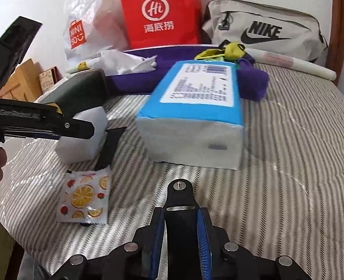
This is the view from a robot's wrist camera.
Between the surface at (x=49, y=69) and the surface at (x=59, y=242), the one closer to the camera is the surface at (x=59, y=242).
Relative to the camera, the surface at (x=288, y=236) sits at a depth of 108 mm.
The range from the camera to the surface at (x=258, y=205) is 134 mm.
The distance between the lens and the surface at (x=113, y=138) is 229 mm.
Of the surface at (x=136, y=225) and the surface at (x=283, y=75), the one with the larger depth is the surface at (x=283, y=75).
